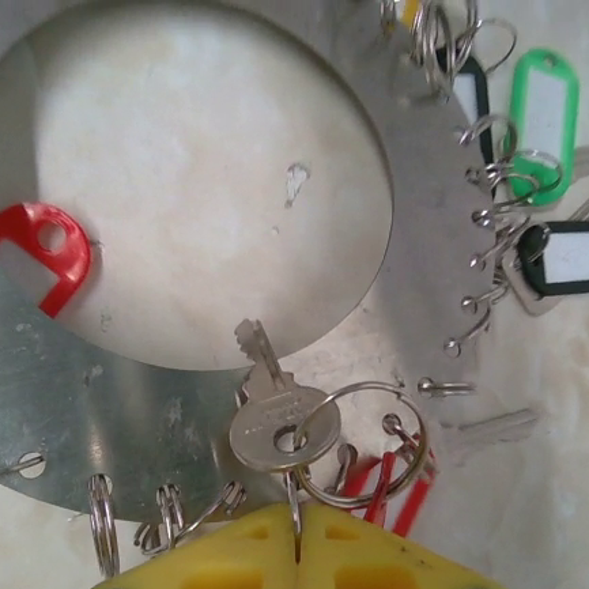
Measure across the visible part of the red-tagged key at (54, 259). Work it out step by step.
True size ≈ 2.2 cm
Endpoints: (11, 206), (78, 289)
Size in pixels = √((78 − 11)² + (289 − 206)²) = 107 px
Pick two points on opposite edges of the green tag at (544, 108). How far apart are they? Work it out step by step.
True size ≈ 4.8 cm
Endpoints: (544, 49), (544, 204)
Size in pixels = 204 − 49 = 155 px
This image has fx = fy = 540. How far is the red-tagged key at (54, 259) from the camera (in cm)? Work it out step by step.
Depth = focal length × true size ÷ size in pixels = 540 × 2.2 ÷ 107 = 11.1 cm
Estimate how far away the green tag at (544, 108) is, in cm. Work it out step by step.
Depth = focal length × true size ÷ size in pixels = 540 × 4.8 ÷ 155 = 16.7 cm
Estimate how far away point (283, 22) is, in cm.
13.4
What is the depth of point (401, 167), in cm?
13.8
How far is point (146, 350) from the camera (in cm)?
12.5
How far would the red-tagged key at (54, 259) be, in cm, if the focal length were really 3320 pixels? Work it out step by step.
Depth = focal length × true size ÷ size in pixels = 3320 × 2.2 ÷ 107 = 68.3 cm
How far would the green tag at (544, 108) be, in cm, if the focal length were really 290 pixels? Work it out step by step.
Depth = focal length × true size ÷ size in pixels = 290 × 4.8 ÷ 155 = 9.0 cm
